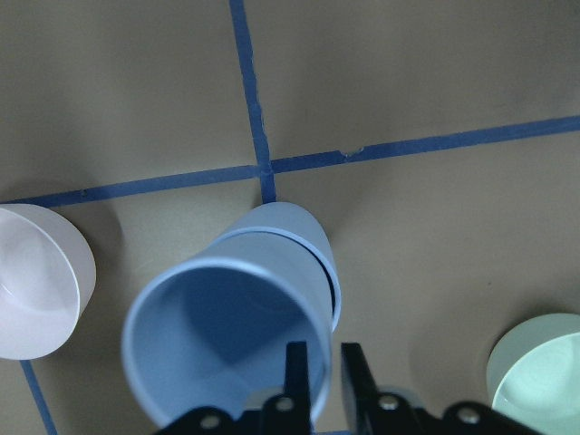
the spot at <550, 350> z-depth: 320 mm
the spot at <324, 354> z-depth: 165 mm
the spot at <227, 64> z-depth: 279 mm
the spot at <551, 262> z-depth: 302 mm
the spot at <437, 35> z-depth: 264 mm
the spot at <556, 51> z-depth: 261 mm
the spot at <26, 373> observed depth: 370 mm
